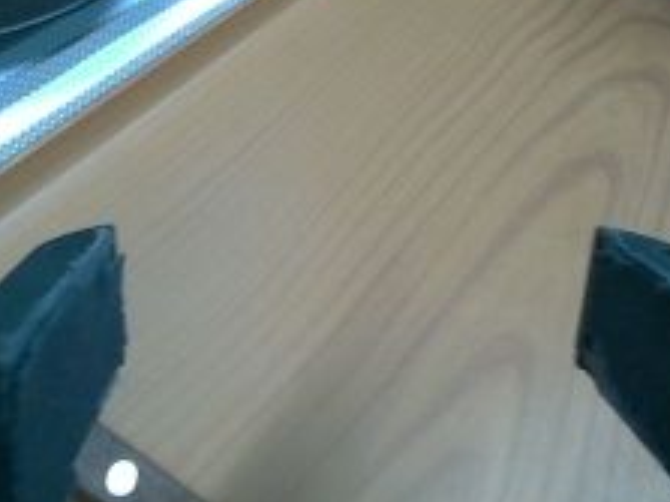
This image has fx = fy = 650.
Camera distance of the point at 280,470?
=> Approx. 15.4 cm.
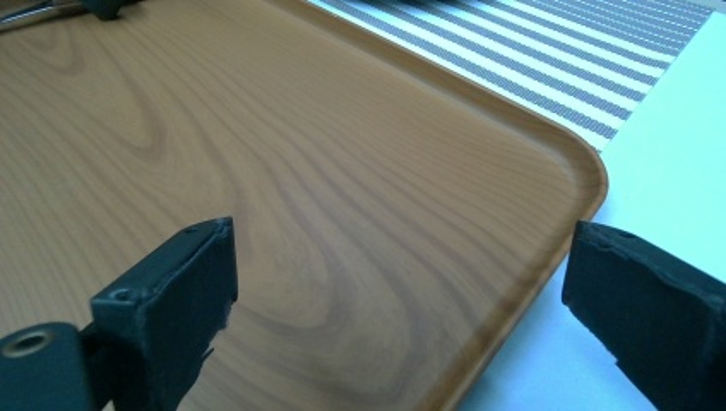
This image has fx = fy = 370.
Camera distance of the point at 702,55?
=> Approx. 25.0 cm.
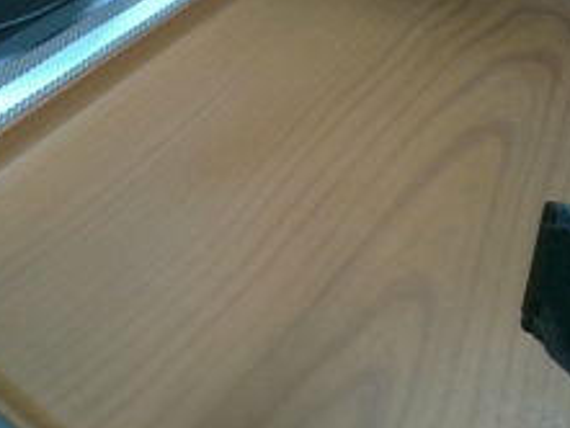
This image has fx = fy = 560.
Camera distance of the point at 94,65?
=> Approx. 21.2 cm.
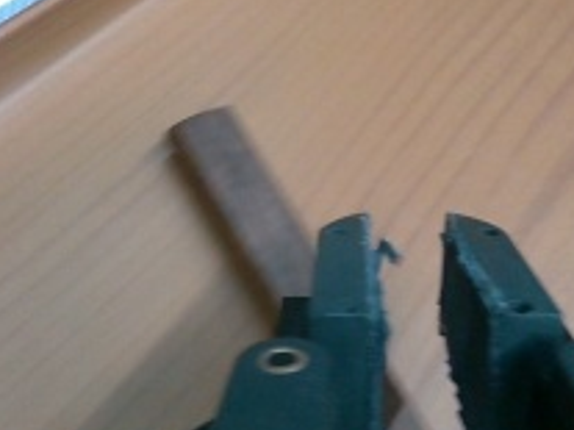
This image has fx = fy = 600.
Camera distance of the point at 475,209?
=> Approx. 15.4 cm.
